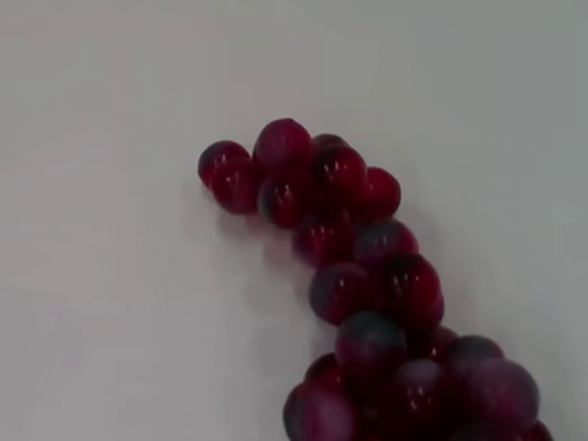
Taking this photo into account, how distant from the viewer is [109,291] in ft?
0.923

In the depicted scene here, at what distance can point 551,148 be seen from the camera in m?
0.303

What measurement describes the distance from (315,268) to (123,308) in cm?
6.4

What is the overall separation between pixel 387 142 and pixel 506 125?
0.137 feet

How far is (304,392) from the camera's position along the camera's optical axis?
0.758 ft

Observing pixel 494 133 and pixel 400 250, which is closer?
pixel 400 250

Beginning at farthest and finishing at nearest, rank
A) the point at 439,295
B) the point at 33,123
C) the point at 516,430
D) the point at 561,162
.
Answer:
1. the point at 33,123
2. the point at 561,162
3. the point at 439,295
4. the point at 516,430

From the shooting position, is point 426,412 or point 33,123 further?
point 33,123

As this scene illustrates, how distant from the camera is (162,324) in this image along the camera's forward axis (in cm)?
27.2

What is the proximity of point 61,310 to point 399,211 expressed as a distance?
114mm

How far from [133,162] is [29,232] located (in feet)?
0.145

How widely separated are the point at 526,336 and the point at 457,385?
0.050 metres

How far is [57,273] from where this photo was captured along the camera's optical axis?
11.33 inches

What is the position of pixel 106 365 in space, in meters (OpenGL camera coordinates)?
(-0.056, -0.044, -0.264)

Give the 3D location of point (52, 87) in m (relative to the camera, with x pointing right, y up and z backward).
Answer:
(-0.095, 0.053, -0.345)

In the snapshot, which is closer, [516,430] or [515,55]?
[516,430]

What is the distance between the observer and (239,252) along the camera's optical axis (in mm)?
287

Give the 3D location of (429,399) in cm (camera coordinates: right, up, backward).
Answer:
(3.3, -4.3, -21.4)

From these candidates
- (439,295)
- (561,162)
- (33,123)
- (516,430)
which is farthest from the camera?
(33,123)

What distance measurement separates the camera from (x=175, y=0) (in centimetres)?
37.2

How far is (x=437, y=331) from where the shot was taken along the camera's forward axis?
0.240 m

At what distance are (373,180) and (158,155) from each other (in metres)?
0.091

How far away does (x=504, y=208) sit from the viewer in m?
0.289
